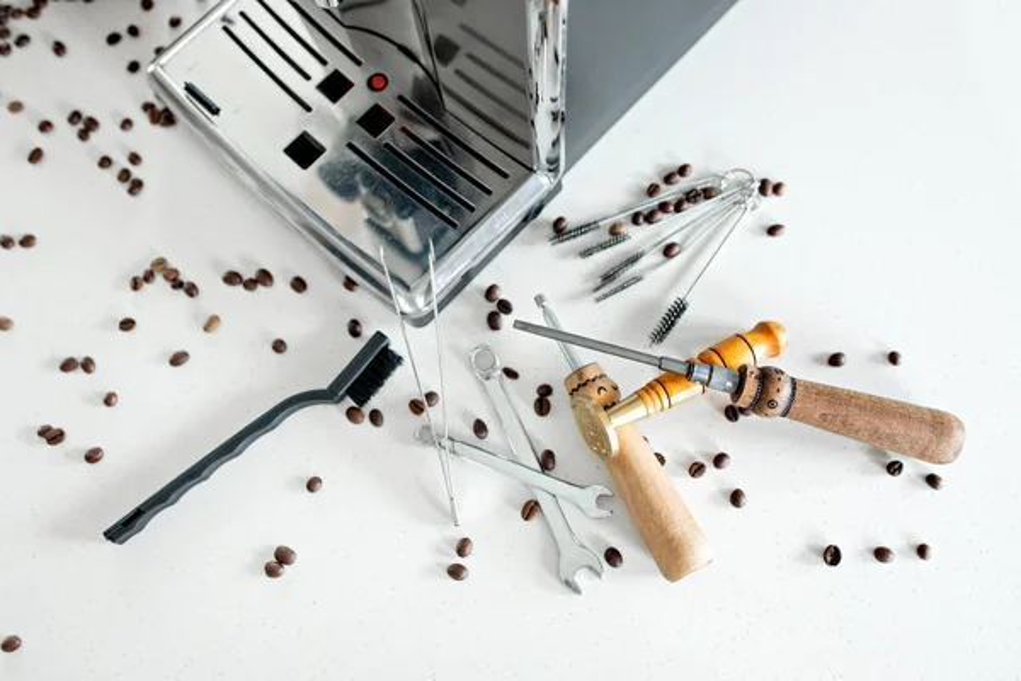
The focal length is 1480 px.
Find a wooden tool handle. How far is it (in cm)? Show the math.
Position in the image: (855, 414)
Endpoints: (742, 385), (963, 443)
Apparent size = sqrt((963 - 742)^2 + (443 - 385)^2) = 228 px
Actual size: about 10.9 cm
Depth = focal length * actual size / apparent size = 1480 * 10.9 / 228 = 70.8 cm
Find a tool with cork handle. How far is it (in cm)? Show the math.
Position in the image: (766, 404)
Endpoints: (514, 326), (963, 431)
Apparent size = sqrt((963 - 514)^2 + (431 - 326)^2) = 461 px
Actual size: about 22.1 cm
Depth = focal length * actual size / apparent size = 1480 * 22.1 / 461 = 71.0 cm
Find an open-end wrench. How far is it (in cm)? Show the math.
Position in the image: (523, 450)
Endpoints: (477, 348), (581, 593)
Apparent size = sqrt((581 - 477)^2 + (593 - 348)^2) = 266 px
Actual size: about 13.6 cm
Depth = focal length * actual size / apparent size = 1480 * 13.6 / 266 = 75.7 cm
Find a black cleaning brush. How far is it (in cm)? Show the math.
Position in the image: (337, 390)
Endpoints: (102, 533), (395, 353)
Apparent size = sqrt((395 - 102)^2 + (533 - 353)^2) = 344 px
Actual size: about 17.5 cm
Depth = focal length * actual size / apparent size = 1480 * 17.5 / 344 = 75.3 cm
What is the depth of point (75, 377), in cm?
77.9
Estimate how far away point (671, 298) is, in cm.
77.5
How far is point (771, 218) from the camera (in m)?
0.787
